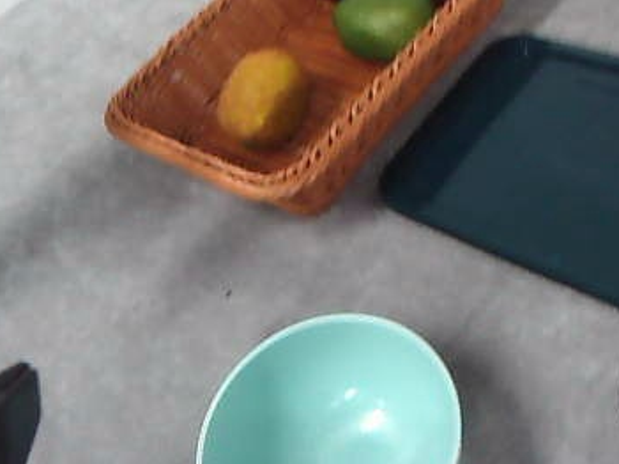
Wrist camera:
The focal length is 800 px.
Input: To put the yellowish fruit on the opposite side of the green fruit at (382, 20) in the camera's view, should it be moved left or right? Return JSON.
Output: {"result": "right"}
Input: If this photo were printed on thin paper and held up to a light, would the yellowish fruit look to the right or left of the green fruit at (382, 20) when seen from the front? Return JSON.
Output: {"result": "left"}
